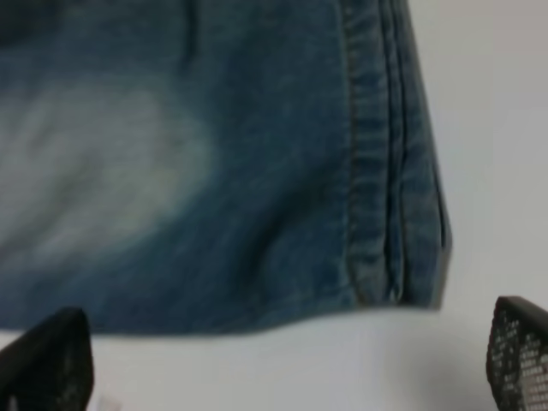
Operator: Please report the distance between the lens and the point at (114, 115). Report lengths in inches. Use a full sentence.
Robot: The camera is separated from the point at (114, 115) by 11.0 in.
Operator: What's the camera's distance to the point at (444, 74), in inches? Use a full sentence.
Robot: The distance from the camera to the point at (444, 74) is 9.8 in.
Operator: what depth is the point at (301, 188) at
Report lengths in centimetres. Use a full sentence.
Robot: Measured from the camera, the point at (301, 188) is 25.3 cm away.
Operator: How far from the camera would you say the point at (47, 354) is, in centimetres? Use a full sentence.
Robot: In this image, the depth of the point at (47, 354) is roughly 10.0 cm.
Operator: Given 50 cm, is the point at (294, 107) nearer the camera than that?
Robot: Yes.
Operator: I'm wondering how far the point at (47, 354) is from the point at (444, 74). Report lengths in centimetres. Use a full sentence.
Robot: A straight line from the point at (444, 74) to the point at (47, 354) would be 21.2 cm long.
